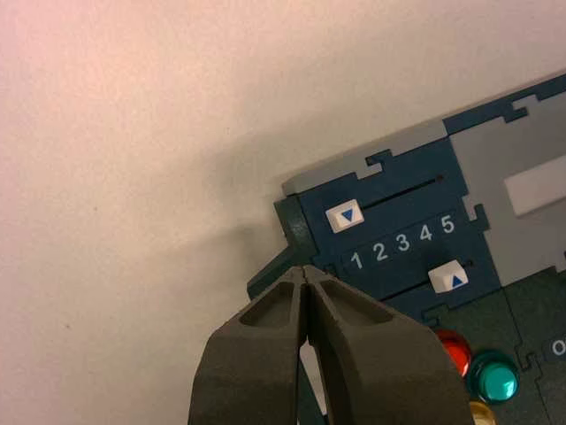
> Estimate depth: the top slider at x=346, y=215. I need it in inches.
8.3 inches
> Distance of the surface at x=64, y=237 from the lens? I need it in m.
0.296 metres
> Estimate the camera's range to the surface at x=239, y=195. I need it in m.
0.307 metres
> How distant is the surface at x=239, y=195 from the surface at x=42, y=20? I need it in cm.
20.4 centimetres
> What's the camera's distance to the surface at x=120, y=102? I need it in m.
0.299 metres
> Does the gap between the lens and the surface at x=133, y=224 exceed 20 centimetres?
yes
